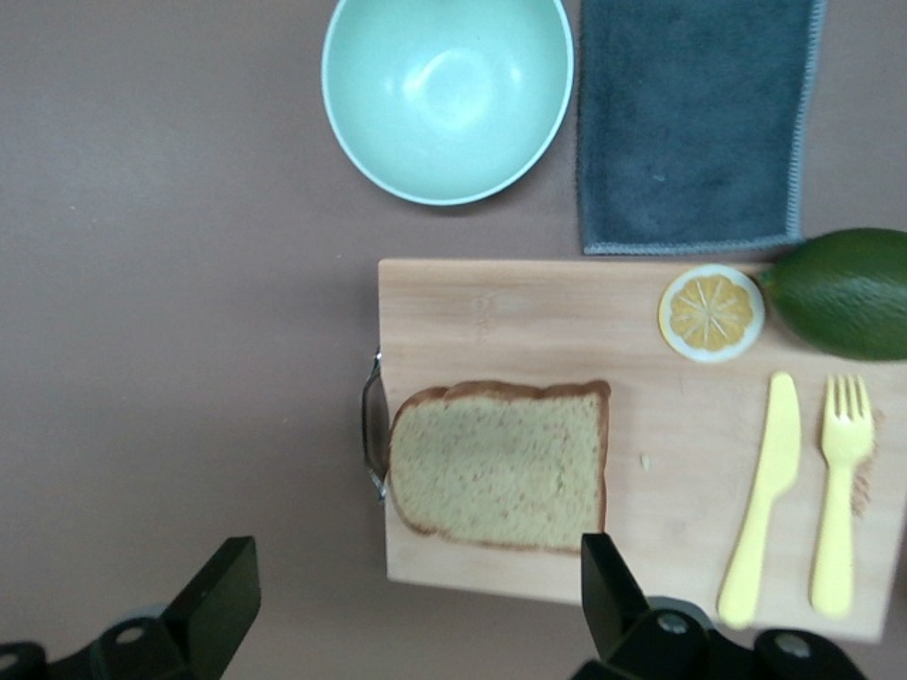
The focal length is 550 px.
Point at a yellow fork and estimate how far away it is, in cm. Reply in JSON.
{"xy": [848, 431], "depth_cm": 31.7}
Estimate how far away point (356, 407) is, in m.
0.394
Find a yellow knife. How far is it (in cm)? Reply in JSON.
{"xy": [780, 459], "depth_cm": 33.3}
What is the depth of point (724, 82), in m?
0.302
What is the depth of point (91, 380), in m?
0.433
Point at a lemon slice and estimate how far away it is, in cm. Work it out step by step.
Location: (713, 308)
Edges: (659, 313), (764, 313)
Size in the image = 764 - 659 = 105 px
Physical size ≈ 5.8 cm
Depth = focal length * physical size / size in the image = 550 * 5.8 / 105 = 30.4 cm
